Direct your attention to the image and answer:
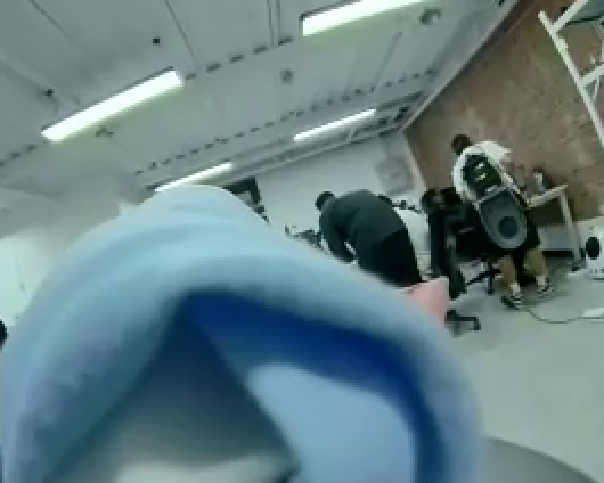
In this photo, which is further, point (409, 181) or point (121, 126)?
point (409, 181)

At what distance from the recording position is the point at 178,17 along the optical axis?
2130mm

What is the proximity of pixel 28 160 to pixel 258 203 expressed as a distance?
3.394m

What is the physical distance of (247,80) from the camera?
3.543m

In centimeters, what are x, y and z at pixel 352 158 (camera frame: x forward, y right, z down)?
(572.0, 84.6, -134.1)

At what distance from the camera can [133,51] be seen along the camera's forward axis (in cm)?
225.6

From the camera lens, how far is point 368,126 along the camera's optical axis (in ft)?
18.758

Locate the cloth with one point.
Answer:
(235, 370)

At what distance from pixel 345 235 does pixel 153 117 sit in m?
2.550

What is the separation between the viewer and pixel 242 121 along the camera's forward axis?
4601 millimetres

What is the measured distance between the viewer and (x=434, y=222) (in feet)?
9.115

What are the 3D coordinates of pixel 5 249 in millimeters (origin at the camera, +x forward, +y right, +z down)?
(3729, -4166, 187)

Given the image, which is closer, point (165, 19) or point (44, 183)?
point (165, 19)

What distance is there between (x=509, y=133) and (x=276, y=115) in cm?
300.4

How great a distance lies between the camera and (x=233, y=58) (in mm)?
2979

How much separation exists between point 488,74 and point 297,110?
8.366ft

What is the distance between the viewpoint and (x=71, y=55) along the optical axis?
6.394 ft
